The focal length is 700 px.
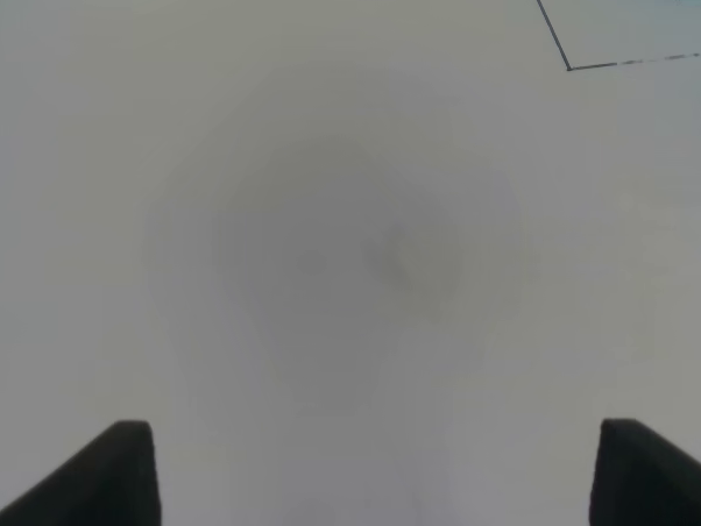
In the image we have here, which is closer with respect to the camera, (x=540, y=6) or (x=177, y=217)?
(x=177, y=217)

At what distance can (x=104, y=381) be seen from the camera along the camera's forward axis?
1.242 feet

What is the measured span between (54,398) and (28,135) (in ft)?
0.657

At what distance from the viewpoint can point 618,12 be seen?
56.4 cm

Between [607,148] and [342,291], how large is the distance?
0.213m

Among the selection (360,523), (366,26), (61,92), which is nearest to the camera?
(360,523)

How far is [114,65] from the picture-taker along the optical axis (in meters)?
0.524

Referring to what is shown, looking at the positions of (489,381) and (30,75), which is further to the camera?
(30,75)

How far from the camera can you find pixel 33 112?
1.624 feet

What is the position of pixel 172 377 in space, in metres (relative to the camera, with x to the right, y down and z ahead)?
(-0.095, 0.061, 0.380)

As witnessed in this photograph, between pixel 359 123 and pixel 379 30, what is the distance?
0.102 metres

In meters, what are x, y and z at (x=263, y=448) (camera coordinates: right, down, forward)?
(-0.044, 0.094, 0.358)

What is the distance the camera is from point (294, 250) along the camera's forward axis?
0.430 m

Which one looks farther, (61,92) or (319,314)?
(61,92)

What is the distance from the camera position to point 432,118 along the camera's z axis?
49.6 centimetres

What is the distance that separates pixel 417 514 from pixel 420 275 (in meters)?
0.140

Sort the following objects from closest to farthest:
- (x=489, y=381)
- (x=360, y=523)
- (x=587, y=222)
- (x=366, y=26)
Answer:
1. (x=360, y=523)
2. (x=489, y=381)
3. (x=587, y=222)
4. (x=366, y=26)

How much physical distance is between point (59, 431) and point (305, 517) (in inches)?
5.22

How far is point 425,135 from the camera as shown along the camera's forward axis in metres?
0.486

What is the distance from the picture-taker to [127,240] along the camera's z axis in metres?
0.432

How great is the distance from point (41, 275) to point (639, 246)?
357 mm

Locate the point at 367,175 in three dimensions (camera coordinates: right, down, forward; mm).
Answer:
(11, -58, 465)

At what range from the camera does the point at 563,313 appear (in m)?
0.405
